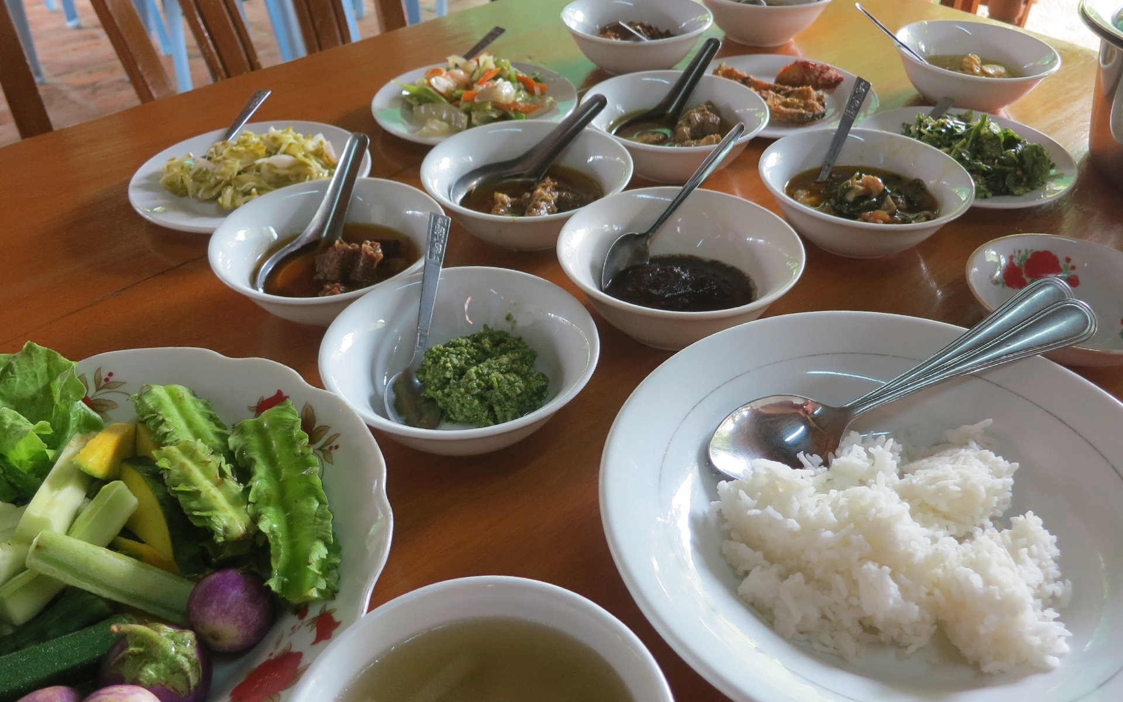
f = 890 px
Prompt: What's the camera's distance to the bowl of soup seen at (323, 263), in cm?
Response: I'd estimate 50.6 centimetres.

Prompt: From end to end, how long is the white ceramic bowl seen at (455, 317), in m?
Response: 0.141 metres or so.

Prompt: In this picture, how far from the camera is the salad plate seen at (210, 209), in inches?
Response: About 22.2 inches.

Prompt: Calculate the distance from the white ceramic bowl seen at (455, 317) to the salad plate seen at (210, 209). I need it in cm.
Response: Looks like 20.2 centimetres.

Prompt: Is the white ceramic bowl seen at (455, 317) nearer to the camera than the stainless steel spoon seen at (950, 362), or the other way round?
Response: The stainless steel spoon is closer to the camera.

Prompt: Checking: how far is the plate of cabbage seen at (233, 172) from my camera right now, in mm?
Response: It's 571 millimetres away.

